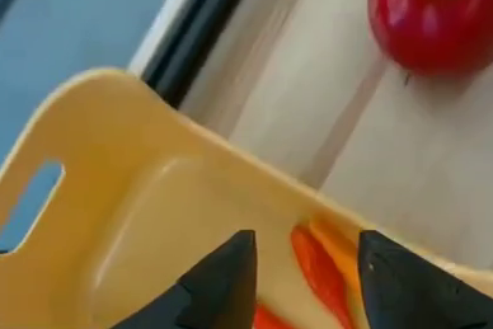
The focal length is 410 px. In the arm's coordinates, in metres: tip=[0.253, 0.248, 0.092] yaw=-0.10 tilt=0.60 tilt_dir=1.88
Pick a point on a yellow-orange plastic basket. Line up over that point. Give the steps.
Yellow-orange plastic basket: pixel (107, 202)
Going straight down, the gripper lands at: (346, 255)
Offset right in the image ≈ -0.121 m
Offset up in the image ≈ 0.028 m
Image right, in the arm's axes = (cos(yaw), sin(yaw)) = (cos(-0.10), sin(-0.10)) = (0.995, -0.100)
Image up, in the arm's axes = (-sin(yaw), cos(yaw)) = (0.100, 0.995)
Move = offset right × image right + offset up × image up = -0.121 × (0.995, -0.100) + 0.028 × (0.100, 0.995) = (-0.118, 0.040) m
Goal = tip + move = (0.253, 0.248) + (-0.118, 0.040) = (0.135, 0.288) m
Distance to move = √((-0.118)² + 0.040²) = 0.125 m
Lined up before the move (within 0.02 m)? 0.125 ≥ 0.02, so no
